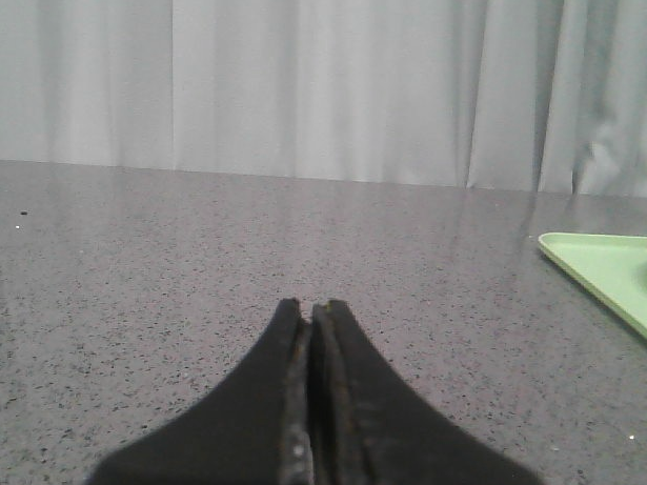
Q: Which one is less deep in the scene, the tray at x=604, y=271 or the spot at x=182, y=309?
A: The spot at x=182, y=309 is the nearer one.
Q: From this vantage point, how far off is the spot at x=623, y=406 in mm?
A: It's about 286 mm away.
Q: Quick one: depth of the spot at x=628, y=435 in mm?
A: I'd estimate 264 mm.
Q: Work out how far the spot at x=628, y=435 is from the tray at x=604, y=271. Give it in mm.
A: Just about 236 mm.
